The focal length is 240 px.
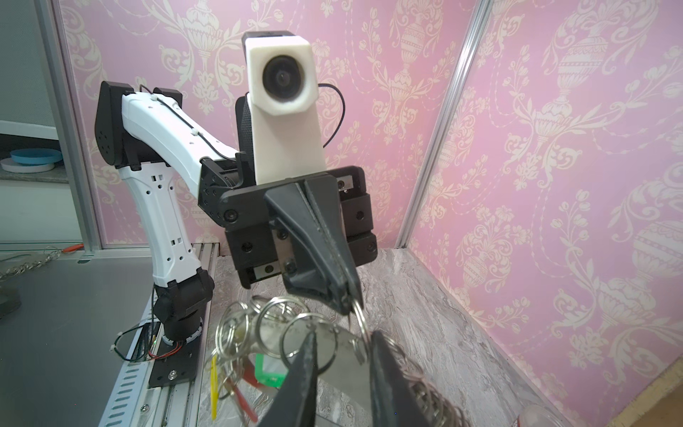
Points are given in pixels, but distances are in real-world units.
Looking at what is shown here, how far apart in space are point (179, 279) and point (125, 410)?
194 mm

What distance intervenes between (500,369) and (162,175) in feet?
2.740

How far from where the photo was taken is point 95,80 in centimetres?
52.7

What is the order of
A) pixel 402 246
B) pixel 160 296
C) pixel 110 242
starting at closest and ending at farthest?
pixel 160 296 → pixel 110 242 → pixel 402 246

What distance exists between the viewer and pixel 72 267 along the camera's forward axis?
578 mm

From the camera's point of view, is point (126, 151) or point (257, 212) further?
point (126, 151)

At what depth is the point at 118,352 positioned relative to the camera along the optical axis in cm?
43.9

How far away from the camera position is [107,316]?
49.7 cm

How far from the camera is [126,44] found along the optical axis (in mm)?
521

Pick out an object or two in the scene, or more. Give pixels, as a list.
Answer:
- silvery keyring (360, 318)
- chain (432, 399)

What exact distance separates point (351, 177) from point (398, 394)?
0.446ft

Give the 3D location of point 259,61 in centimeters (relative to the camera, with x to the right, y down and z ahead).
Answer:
(-4.0, -6.6, 11.5)

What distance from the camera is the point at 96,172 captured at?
0.588 m

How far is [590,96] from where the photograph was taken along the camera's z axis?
0.520 meters

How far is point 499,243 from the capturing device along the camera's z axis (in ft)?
2.274

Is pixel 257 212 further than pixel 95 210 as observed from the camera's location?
No

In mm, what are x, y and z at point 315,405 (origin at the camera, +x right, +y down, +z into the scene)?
(-8, 56, 73)

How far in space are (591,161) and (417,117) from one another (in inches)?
18.74
